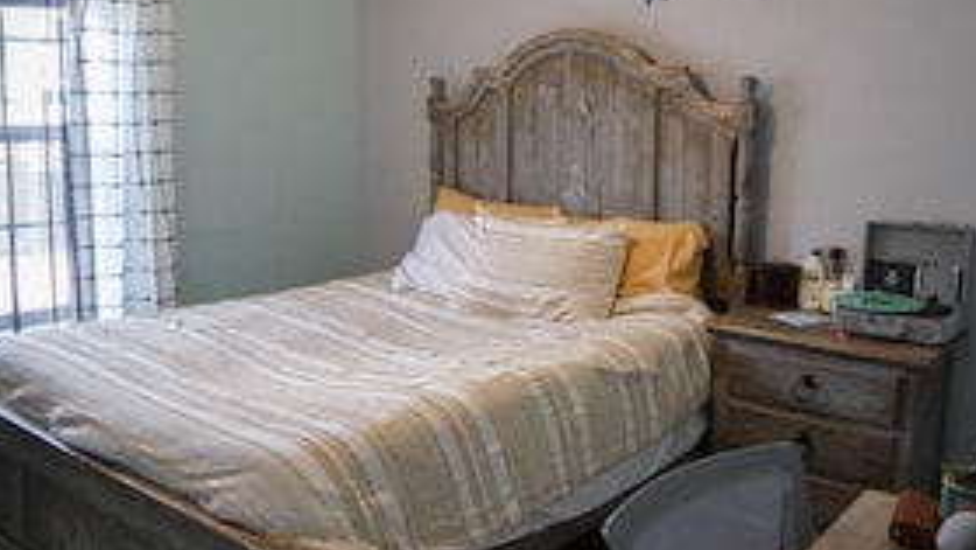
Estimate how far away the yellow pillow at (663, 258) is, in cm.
319.7
